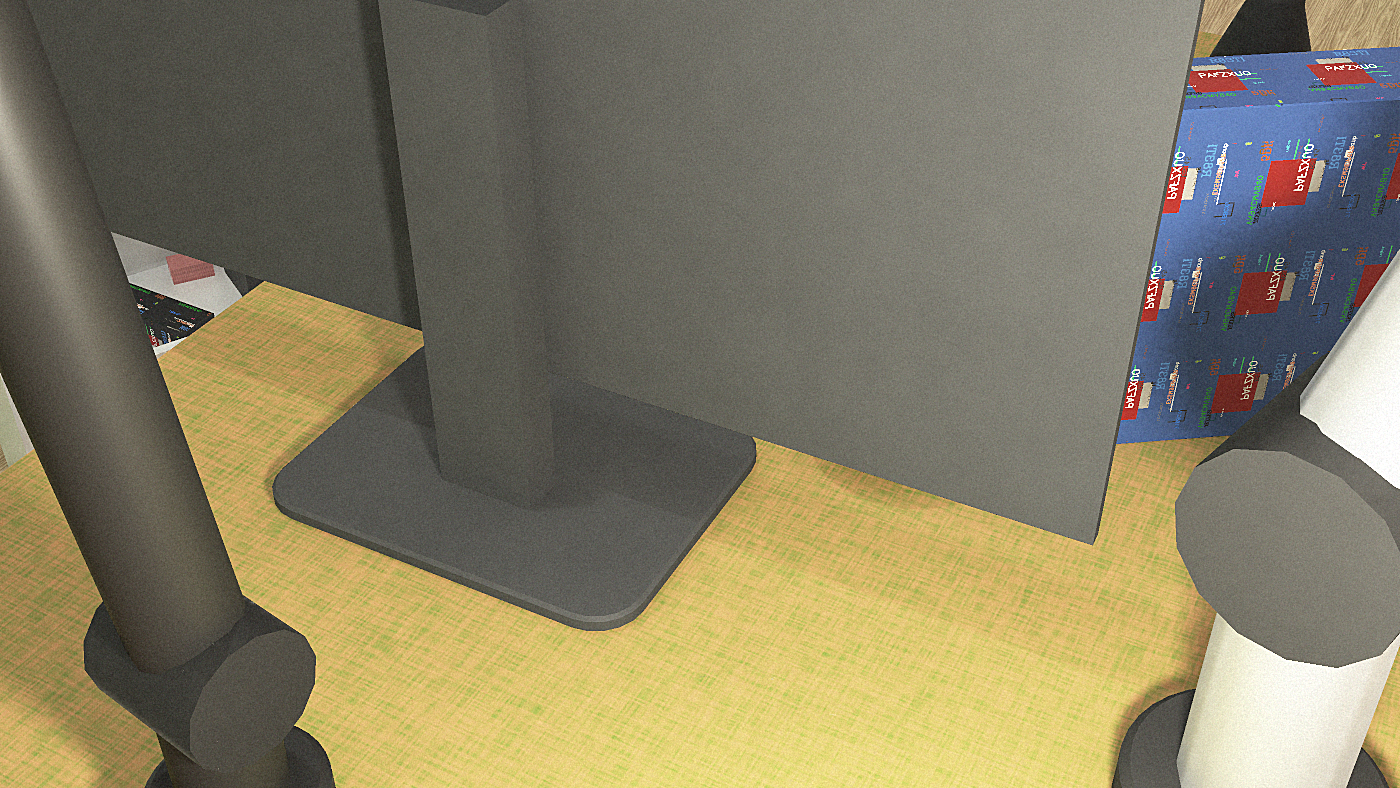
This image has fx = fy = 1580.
Input: Please compute the straight-line distance between the monitor at (660,248) and pixel (1319,725).
[1] 91.4 centimeters
[2] 20.1 centimeters
[3] 33.4 centimeters
[4] 55.2 centimeters
Output: 3
Input: Work out how far pixel (732,366) is from the box at (1264,233).
[1] 5.3 centimeters
[2] 28.5 centimeters
[3] 9.3 centimeters
[4] 16.3 centimeters
Output: 2
Input: Which object, the box at (1264,233) or pixel (1319,725), has more distance to the camera?
[1] the box at (1264,233)
[2] pixel (1319,725)
Output: 1
Input: In this picture, how far from the camera is the monitor at (660,248)?
[1] 130.1 centimeters
[2] 38.5 centimeters
[3] 70.8 centimeters
Output: 3
Input: How much distance separates the camera from pixel (617,112)?
[1] 41.3 centimeters
[2] 67.7 centimeters
Output: 2
